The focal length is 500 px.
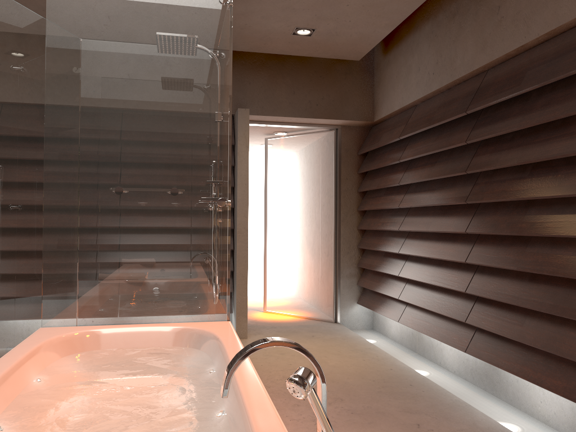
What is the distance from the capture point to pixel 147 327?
7.87ft

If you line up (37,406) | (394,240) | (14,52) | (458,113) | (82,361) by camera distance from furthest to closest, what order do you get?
(394,240) → (458,113) → (14,52) → (82,361) → (37,406)

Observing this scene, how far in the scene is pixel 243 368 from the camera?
5.65 feet

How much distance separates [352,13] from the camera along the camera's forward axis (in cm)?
355

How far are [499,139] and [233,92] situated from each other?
2.47 metres

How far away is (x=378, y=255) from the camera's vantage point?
15.4ft

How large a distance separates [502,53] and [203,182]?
190 cm

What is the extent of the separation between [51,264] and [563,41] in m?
2.77

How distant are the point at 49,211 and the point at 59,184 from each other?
0.14 m

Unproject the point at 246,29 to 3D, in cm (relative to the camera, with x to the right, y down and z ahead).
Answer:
(-32, -144, 386)

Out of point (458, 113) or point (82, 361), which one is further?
point (458, 113)

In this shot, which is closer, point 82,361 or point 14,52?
point 82,361

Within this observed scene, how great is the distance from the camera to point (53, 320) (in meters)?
2.39

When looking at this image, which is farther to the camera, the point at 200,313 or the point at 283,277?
the point at 283,277

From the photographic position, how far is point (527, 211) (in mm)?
2690

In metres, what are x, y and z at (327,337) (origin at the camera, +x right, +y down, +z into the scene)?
(0.34, 1.07, 4.39)

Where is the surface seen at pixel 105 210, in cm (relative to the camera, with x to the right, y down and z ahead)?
(-90, -3, 245)

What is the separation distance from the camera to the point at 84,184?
2433 mm

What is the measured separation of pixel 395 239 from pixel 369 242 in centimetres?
54

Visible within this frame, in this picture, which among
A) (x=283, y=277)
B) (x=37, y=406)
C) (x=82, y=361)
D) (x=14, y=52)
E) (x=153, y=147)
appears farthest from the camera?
(x=283, y=277)

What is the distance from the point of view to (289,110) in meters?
4.68

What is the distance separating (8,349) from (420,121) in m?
3.13

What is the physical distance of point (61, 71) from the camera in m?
2.42
